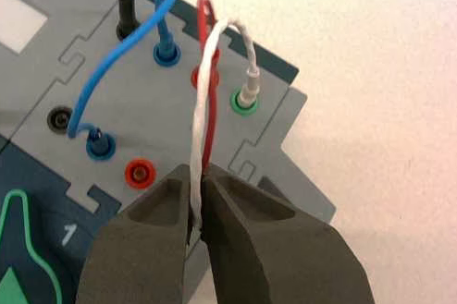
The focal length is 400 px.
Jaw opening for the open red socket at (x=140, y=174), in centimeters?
1.5cm

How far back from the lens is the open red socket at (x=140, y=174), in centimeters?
18.4cm

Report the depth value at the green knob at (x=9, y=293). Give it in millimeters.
150mm

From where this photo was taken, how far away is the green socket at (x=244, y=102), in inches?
7.5in

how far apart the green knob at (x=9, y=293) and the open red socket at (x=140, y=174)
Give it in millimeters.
71mm

